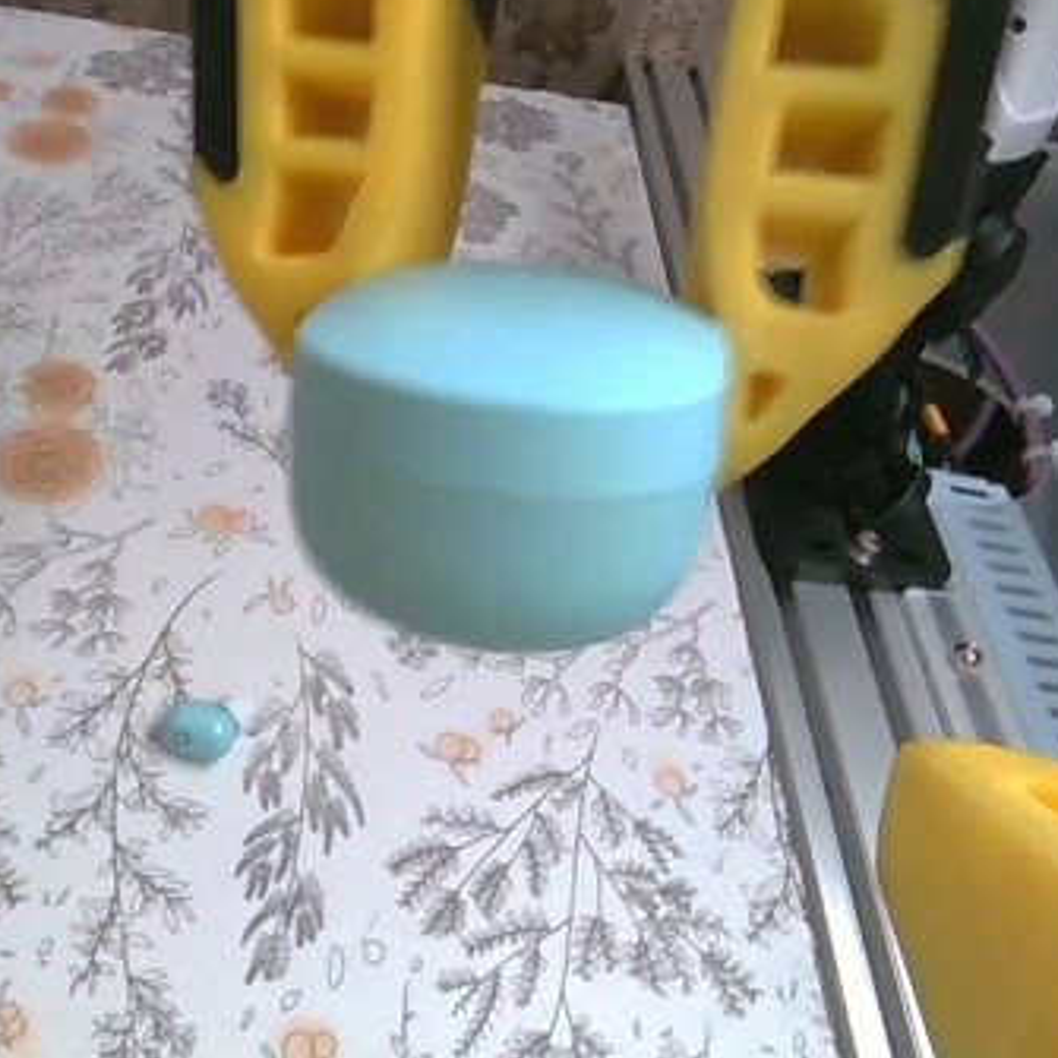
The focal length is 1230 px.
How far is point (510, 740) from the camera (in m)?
0.386
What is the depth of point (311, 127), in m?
0.140
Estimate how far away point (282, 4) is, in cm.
13.3
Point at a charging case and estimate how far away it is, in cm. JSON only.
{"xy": [510, 453], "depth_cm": 9.6}
